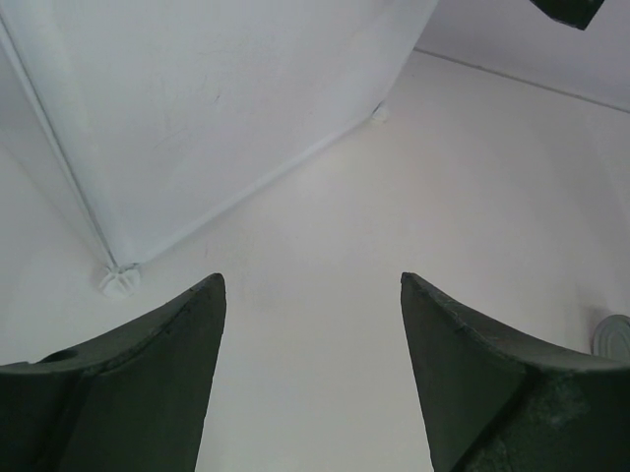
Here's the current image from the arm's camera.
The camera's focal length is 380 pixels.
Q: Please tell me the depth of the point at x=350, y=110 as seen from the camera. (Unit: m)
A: about 0.465 metres
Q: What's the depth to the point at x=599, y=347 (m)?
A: about 0.457 metres
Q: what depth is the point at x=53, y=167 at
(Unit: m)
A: about 0.225 metres
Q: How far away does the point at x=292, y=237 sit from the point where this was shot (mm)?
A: about 425 millimetres
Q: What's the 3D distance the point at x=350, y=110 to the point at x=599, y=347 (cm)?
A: about 41.6 centimetres
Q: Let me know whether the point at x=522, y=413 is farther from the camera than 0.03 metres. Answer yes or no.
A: yes
